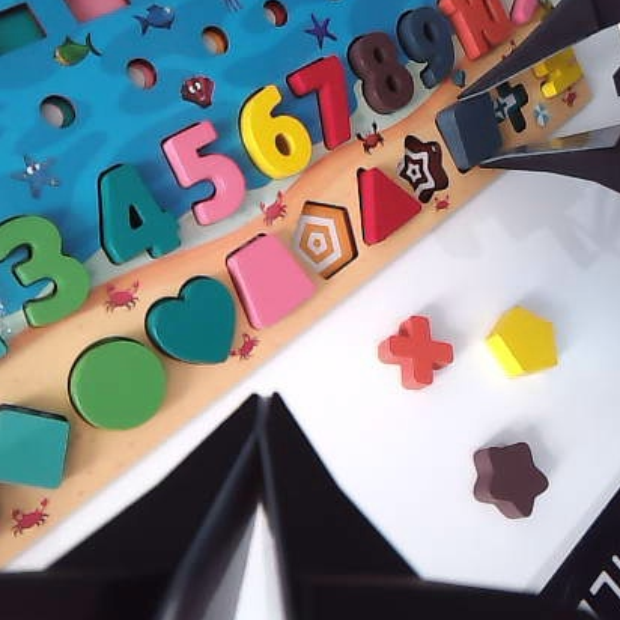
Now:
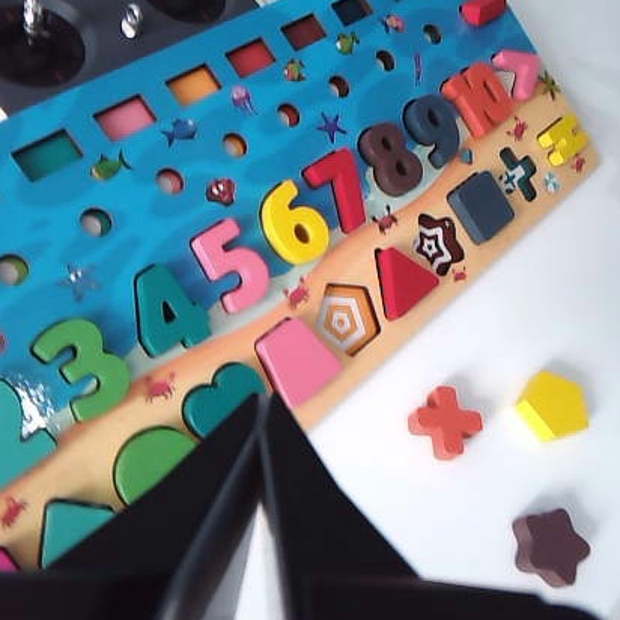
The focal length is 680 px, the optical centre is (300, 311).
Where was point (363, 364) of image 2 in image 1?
[337, 288]
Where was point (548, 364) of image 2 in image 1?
[522, 301]
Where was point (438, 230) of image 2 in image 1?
[424, 155]
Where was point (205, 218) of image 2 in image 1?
[179, 119]
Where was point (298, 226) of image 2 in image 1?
[279, 136]
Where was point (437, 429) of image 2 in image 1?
[407, 359]
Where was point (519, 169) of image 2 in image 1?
[511, 97]
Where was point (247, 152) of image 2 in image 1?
[228, 50]
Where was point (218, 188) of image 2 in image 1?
[195, 87]
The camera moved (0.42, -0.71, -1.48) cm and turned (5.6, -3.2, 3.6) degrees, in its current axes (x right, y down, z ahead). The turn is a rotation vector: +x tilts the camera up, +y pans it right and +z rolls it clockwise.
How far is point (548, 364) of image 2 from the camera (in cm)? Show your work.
Same point in image 1: (522, 301)
Lens distortion: small
Corrected for the turn = (522, 301) rotated by (-5.6, 3.2, -3.6) degrees = (566, 353)
Disparity in x = 566 − 548 = 18 px
Pixels from centre = 566 − 300 = 266 px
Depth = (focal length × move right − pixels from centre × move ahead) ÷ disparity = (680 × 0.42 − 266 × (-1.48)) ÷ 18 = (285.6 − (-393.68)) ÷ 18 = 679.28 ÷ 18 = 37.7 cm
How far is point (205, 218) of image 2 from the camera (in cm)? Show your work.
Same point in image 1: (179, 119)
Lens distortion: small
Corrected for the turn = (179, 119) rotated by (-5.6, 3.2, -3.6) degrees = (211, 197)
Disparity in y = 197 − 218 = -21 px
Pixels from centre = 197 − 311 = -114 px
Depth = (focal length × move down − pixels from centre × move ahead) ÷ disparity = (680 × (-0.71) − (-114) × (-1.48)) ÷ (-21) = (-482.8 − 168.72) ÷ (-21) = -651.52 ÷ (-21) = 31.0 cm
